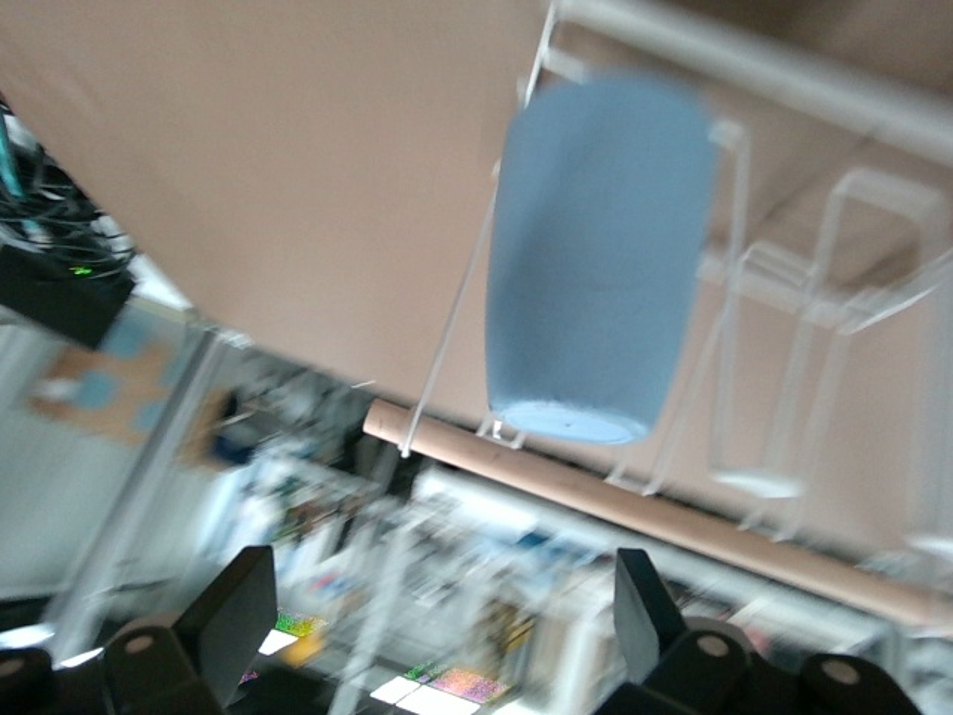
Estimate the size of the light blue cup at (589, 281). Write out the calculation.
Real size ≈ 11.4 cm
Edge pixels: (563, 438), (625, 77)
Size in pixels = √((625 − 563)² + (438 − 77)²) = 366 px
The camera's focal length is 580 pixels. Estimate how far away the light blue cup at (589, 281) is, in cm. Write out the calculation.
Depth = focal length × real size ÷ size in pixels = 580 × 11.4 ÷ 366 = 18.1 cm
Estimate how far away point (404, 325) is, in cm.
62.2
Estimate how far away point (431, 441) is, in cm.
21.5
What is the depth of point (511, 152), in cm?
20.4
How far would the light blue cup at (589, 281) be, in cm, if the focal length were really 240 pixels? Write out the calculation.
Depth = focal length × real size ÷ size in pixels = 240 × 11.4 ÷ 366 = 7.5 cm
